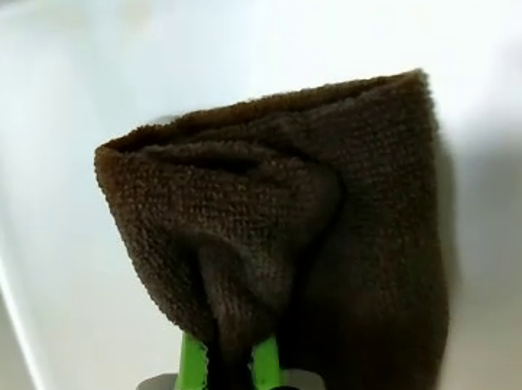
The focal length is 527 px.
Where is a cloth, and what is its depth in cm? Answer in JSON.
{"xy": [311, 195], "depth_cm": 11.4}
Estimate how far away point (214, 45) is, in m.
0.137
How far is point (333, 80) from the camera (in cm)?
12.5
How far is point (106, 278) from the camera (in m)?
0.190
